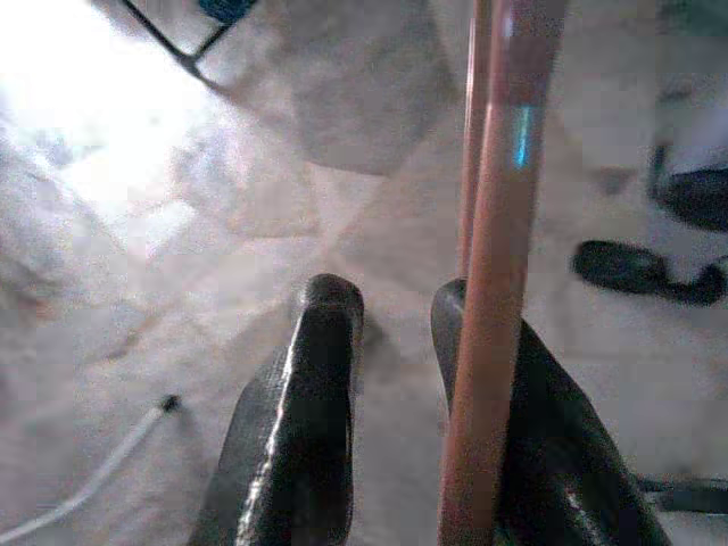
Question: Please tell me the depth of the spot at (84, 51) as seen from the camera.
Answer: about 112.5 centimeters

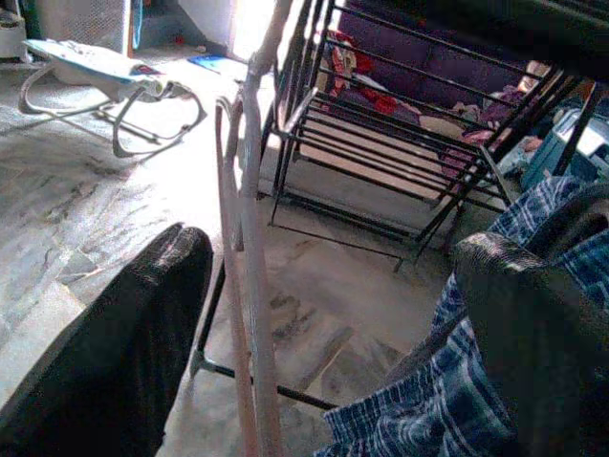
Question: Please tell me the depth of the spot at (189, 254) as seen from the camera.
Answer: about 8.5 centimeters

